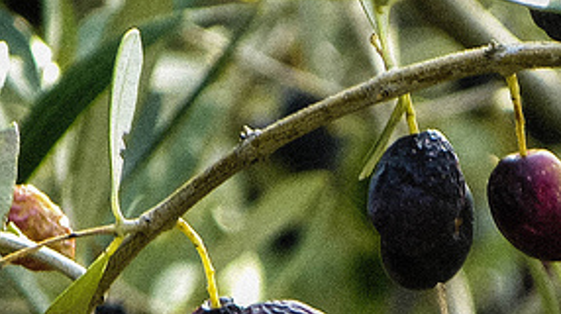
the dark ripe fruit at pixel (420, 210) span - 24 mm
depth at the dark ripe fruit at pixel (420, 210) - 294 mm
the dark ripe fruit at pixel (420, 210) width - 16 mm
